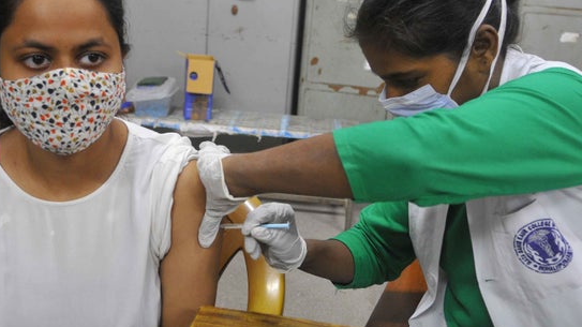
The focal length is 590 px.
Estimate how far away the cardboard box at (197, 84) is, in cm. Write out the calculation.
Endpoints: (201, 54), (198, 121)
Actual size: about 39.1 cm
Apparent size = sqrt((201 - 198)^2 + (121 - 54)^2) = 67 px
Depth = focal length * actual size / apparent size = 590 * 39.1 / 67 = 344.3 cm
